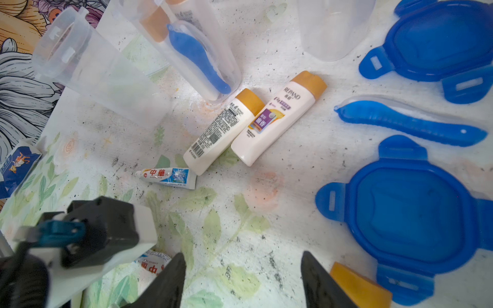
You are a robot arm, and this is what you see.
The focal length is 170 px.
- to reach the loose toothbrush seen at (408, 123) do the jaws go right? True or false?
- True.
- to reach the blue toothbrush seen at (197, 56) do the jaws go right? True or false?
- False.
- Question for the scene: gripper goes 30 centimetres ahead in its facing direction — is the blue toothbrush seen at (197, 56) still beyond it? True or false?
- False.
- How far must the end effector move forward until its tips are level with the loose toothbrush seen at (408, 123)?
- 9.3 centimetres in the pointing direction.
